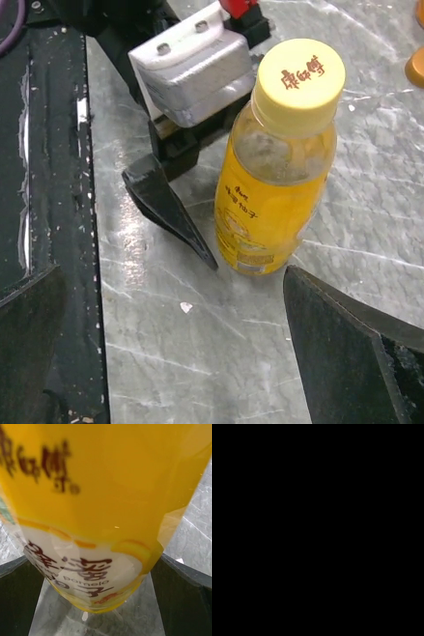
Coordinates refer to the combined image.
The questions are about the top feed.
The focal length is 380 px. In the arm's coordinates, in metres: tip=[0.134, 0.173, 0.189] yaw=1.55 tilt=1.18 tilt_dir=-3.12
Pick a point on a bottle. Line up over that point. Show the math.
Bottle: at (269, 198)
Going straight down, the gripper lands at: (202, 315)
Offset right in the image ≈ 0.041 m
Offset up in the image ≈ 0.041 m
Image right, in the arm's axes = (cos(yaw), sin(yaw)) = (cos(1.55), sin(1.55)) = (0.021, 1.000)
Image up, in the arm's axes = (-sin(yaw), cos(yaw)) = (-1.000, 0.021)
Move = offset right × image right + offset up × image up = 0.041 × (0.021, 1.000) + 0.041 × (-1.000, 0.021) = (-0.040, 0.042) m
Target = tip + move = (0.134, 0.173) + (-0.040, 0.042) = (0.094, 0.215) m
Distance to move = √((-0.040)² + 0.042²) = 0.058 m
Lined up to begin with (within 0.02 m)? 0.058 ≥ 0.02, so no
